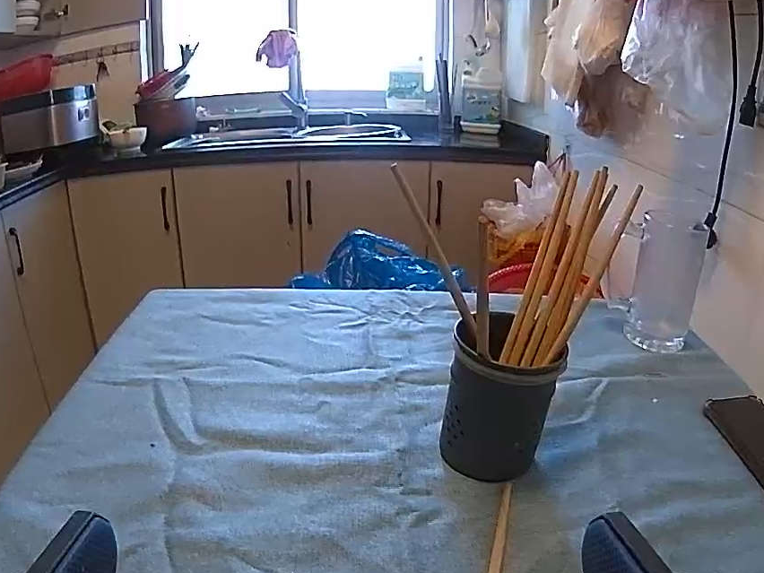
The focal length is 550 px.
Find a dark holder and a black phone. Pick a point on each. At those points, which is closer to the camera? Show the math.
Dark holder: pixel (497, 408), depth ~ 35.6 cm
Black phone: pixel (760, 440), depth ~ 40.1 cm
Depths: 35.6 < 40.1
Closer to the camera: dark holder
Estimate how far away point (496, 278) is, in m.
1.059
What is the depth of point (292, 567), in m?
0.316
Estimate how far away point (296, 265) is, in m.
1.603
